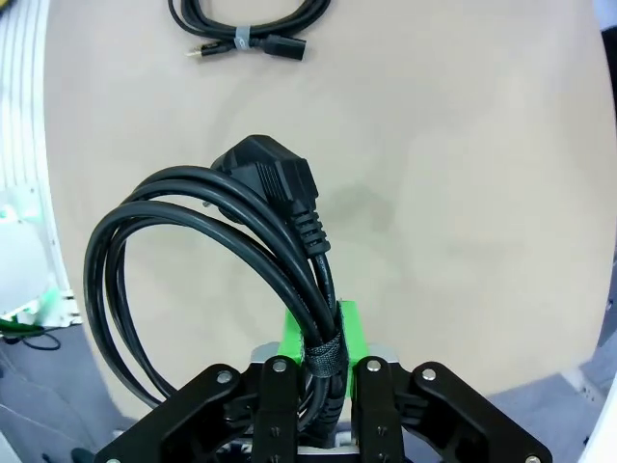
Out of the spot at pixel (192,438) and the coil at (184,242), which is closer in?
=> The spot at pixel (192,438) is the nearer one.
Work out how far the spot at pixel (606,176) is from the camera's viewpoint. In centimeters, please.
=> 26.8 centimeters, roughly.
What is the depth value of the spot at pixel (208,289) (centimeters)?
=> Approximately 30.4 centimeters.
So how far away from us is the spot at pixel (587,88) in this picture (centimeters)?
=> 24.9 centimeters or so.
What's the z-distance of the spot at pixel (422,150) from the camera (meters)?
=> Depth: 0.272 meters.
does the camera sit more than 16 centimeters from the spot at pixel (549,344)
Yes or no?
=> yes
